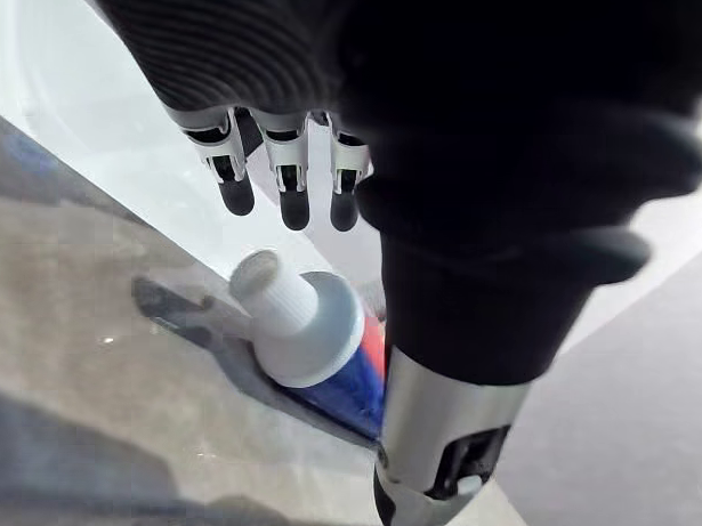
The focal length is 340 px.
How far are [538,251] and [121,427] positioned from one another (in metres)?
0.085

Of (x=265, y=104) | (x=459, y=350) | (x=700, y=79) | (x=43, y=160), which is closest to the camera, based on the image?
(x=700, y=79)

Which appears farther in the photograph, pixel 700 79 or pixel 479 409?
pixel 479 409

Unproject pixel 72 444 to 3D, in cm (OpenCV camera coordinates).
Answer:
(-5.0, 3.3, 6.2)

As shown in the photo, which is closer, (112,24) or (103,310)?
(112,24)

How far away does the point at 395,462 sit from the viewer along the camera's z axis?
80 millimetres

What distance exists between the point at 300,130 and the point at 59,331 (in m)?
0.107

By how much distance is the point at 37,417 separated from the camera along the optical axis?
0.061 m

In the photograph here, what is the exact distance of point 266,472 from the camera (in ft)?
0.309

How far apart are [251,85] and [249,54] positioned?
0.011 metres

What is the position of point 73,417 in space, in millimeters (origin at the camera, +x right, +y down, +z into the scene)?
(-53, 29, 66)

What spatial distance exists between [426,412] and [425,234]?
3.9 cm

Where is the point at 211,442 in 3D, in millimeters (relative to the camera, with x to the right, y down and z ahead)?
(-35, 45, 86)

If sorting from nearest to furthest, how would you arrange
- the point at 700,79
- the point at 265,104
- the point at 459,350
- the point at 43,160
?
the point at 700,79, the point at 459,350, the point at 265,104, the point at 43,160

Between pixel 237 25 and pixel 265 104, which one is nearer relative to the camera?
pixel 237 25

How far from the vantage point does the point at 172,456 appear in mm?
76

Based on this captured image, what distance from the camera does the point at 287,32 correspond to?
5.5 cm

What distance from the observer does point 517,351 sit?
0.195 ft

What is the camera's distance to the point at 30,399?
0.062 meters

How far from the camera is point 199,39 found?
6.5cm

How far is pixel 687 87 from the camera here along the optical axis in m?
0.039

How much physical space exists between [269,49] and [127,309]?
74 millimetres

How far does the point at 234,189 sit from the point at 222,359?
0.332 feet
